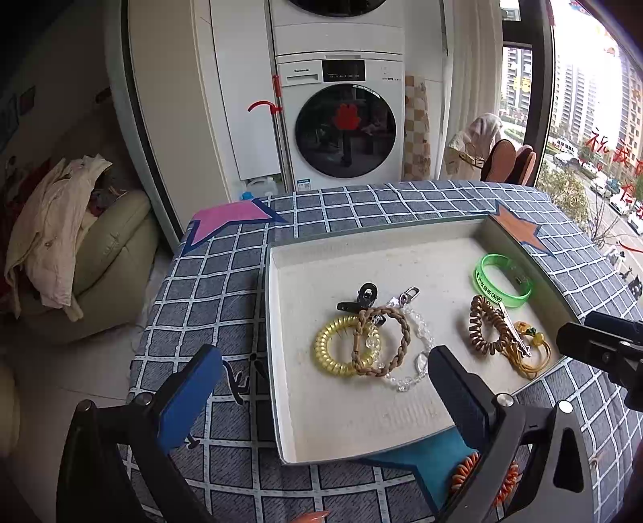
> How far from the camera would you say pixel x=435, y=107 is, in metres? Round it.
About 1.07 m.
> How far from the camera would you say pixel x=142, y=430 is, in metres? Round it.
About 0.05 m.
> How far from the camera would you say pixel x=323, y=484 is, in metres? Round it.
About 0.12 m.
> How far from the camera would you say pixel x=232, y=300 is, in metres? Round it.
About 0.25 m.
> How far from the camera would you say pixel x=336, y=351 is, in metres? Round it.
About 0.20 m.
